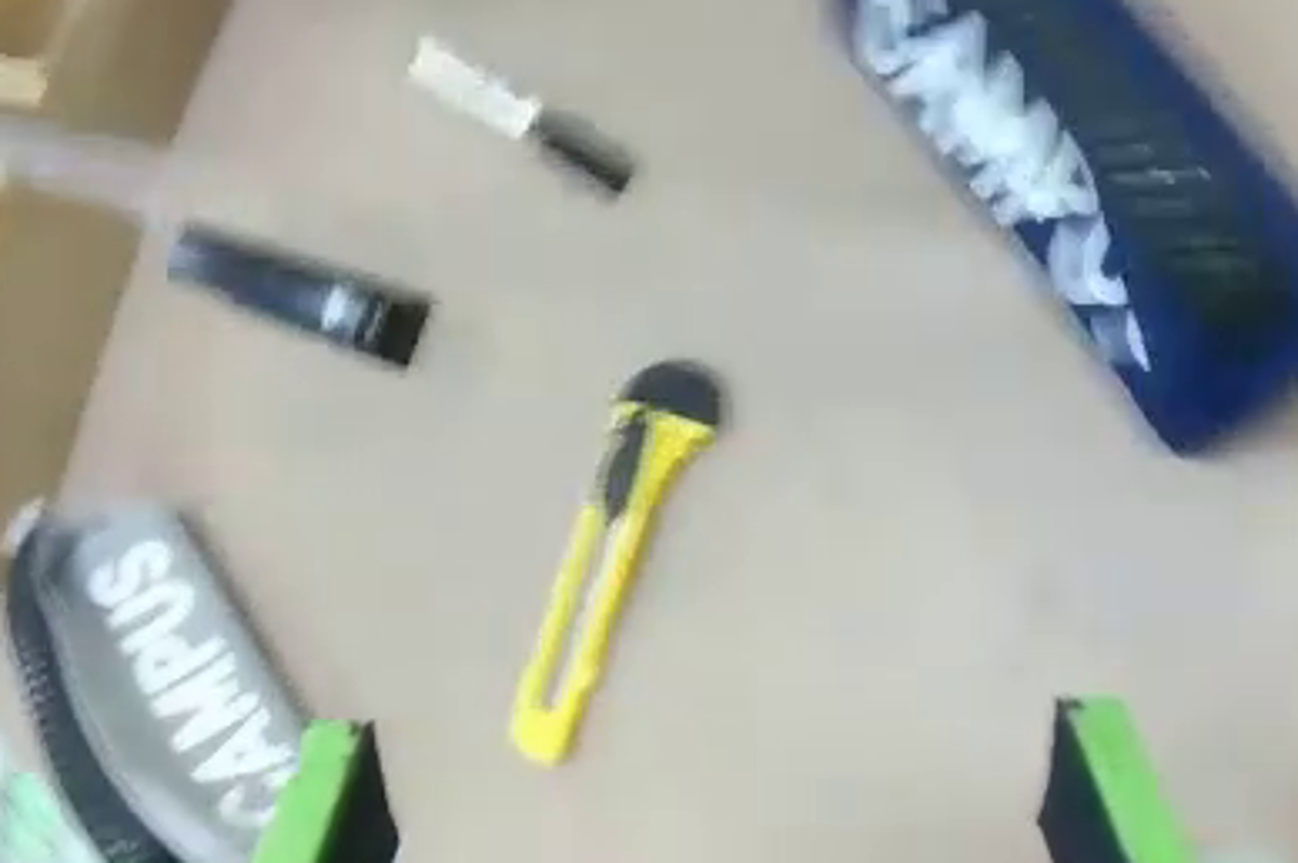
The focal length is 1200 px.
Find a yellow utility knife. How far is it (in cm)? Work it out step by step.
Position in the image: (600, 563)
Edges: (516, 746), (691, 362)
Size in pixels = √((691 − 516)² + (746 − 362)²) = 422 px
True size ≈ 14.7 cm
Depth = focal length × true size / size in pixels = 1200 × 14.7 / 422 = 41.8 cm
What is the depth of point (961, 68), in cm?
32.3
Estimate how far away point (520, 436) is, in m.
0.446
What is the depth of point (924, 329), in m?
0.379
